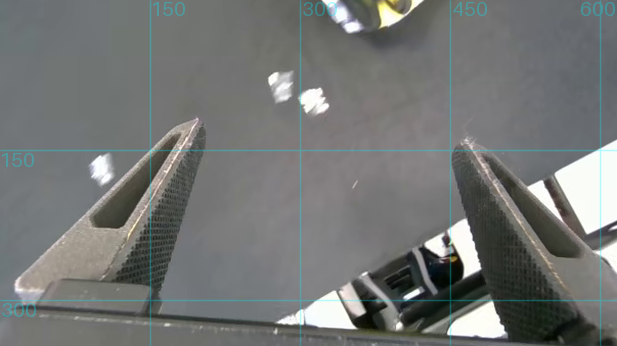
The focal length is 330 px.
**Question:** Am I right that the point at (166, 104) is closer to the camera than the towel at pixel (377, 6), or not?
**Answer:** No.

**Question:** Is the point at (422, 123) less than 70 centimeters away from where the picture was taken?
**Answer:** Yes.

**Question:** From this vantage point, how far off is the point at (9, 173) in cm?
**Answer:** 33.6

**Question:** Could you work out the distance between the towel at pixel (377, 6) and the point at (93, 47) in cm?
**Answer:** 29.3

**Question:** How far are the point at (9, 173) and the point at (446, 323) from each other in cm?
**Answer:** 49.1

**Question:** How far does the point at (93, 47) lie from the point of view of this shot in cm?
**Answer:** 34.1

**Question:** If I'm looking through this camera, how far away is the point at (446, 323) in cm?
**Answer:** 35.6

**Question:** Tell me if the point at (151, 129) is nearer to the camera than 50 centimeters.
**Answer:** Yes.

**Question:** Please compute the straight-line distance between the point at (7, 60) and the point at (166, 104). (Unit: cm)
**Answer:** 17.4

